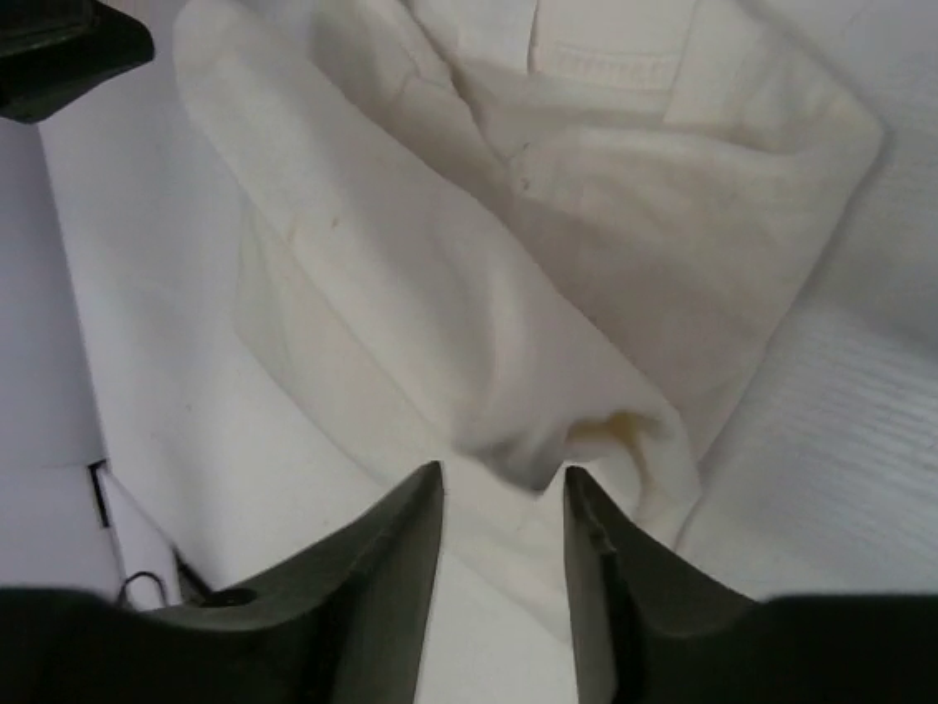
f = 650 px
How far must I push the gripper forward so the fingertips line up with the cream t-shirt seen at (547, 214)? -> 13.2cm
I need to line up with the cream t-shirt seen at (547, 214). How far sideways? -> right by 1.2cm
